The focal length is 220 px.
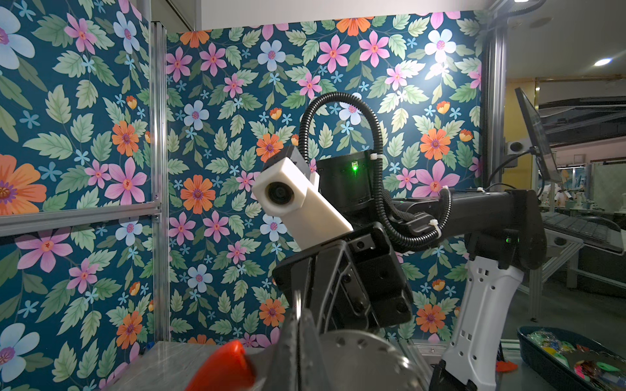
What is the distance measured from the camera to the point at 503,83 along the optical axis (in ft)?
1.990

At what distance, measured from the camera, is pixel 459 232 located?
0.987 ft

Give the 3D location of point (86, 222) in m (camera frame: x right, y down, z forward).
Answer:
(-0.471, 0.050, 0.481)

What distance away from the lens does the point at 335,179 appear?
0.237 m

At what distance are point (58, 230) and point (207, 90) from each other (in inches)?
20.07

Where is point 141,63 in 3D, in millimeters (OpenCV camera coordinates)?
(-480, -383, 663)

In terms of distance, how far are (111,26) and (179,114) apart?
0.241m

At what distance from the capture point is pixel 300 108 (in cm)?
68.7

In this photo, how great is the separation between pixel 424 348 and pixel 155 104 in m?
1.100

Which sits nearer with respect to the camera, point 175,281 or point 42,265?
point 42,265

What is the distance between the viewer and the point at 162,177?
2.356 ft

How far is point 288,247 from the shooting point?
2.331ft

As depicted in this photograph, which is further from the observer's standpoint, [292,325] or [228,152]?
[228,152]

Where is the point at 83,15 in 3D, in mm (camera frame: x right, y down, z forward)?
(-490, -389, 493)

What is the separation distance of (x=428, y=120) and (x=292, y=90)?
0.423 metres

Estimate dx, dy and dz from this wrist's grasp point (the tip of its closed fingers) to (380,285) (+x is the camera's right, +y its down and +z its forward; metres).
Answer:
(0.063, 0.013, 0.075)

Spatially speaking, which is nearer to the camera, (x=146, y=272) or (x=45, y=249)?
(x=45, y=249)

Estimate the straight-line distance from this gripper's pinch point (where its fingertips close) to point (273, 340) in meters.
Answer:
0.746

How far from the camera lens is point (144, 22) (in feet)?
2.214

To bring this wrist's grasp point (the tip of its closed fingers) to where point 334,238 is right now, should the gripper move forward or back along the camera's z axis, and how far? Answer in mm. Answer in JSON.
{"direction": "forward", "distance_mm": 97}

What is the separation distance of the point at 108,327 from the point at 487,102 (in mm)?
1175

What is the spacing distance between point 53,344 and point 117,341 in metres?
0.162

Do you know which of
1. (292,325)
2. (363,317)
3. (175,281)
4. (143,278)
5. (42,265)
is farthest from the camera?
(175,281)

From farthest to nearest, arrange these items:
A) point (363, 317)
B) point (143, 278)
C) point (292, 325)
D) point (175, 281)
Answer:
point (175, 281) > point (143, 278) > point (363, 317) > point (292, 325)

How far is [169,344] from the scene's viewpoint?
67.2 cm

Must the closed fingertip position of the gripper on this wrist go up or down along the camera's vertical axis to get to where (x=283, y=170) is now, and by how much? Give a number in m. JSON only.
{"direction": "up", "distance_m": 0.068}

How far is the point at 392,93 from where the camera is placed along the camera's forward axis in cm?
66.3
